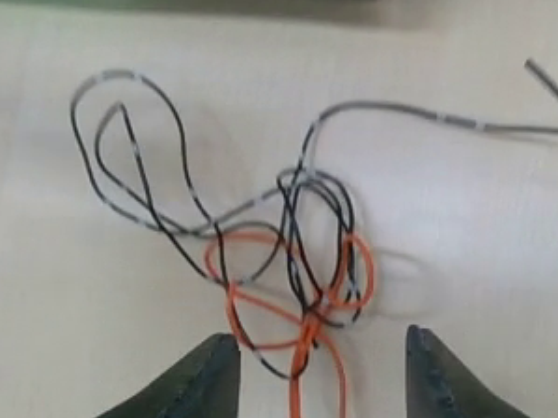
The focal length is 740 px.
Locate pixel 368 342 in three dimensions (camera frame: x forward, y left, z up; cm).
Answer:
(24.5, -3.0, -4.5)

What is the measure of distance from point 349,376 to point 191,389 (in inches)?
5.73

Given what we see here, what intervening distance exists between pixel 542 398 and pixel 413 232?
6.7 centimetres

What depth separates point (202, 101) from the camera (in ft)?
0.943

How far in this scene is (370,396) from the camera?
242mm

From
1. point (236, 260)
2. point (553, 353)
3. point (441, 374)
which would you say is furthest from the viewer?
point (236, 260)

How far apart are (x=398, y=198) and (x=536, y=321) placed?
0.200 feet

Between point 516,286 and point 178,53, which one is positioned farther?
point 178,53

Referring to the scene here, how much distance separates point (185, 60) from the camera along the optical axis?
294 mm

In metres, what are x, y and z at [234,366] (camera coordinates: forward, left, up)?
(0.134, 0.008, -0.029)

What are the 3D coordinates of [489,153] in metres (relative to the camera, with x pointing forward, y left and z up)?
(0.237, -0.069, 0.018)

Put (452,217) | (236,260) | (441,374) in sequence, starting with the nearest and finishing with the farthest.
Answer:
1. (441,374)
2. (452,217)
3. (236,260)

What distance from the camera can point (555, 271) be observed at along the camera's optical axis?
0.729 ft

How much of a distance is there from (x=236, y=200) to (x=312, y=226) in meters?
0.033

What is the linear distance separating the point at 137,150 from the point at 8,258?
75 mm

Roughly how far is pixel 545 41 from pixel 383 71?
0.181 feet

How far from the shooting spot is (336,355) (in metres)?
0.249

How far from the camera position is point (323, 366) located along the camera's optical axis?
25.1cm

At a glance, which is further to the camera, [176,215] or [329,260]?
[176,215]

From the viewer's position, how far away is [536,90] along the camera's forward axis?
233 mm

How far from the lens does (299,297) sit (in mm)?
255

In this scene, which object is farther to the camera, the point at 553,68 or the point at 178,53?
the point at 178,53

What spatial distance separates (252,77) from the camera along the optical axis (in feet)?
0.917
